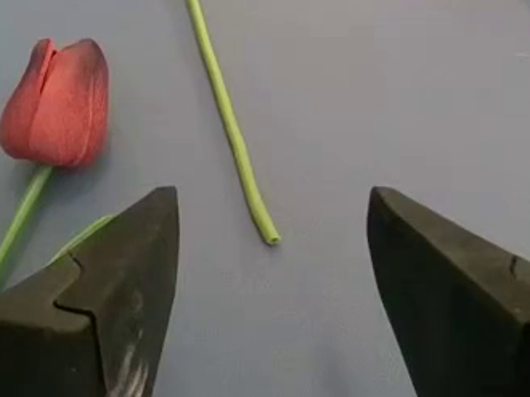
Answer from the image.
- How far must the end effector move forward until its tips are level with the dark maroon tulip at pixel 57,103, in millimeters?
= 65
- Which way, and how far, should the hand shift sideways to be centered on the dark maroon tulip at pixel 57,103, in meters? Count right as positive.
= -0.067
